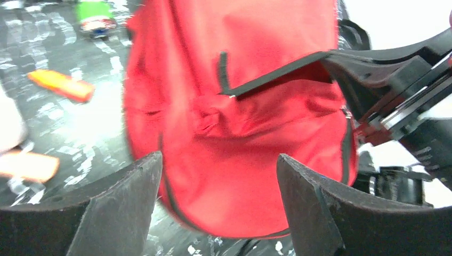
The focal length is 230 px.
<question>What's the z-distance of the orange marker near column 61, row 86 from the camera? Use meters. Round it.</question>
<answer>0.26m</answer>
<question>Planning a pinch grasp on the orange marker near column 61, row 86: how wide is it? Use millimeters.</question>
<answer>25mm</answer>
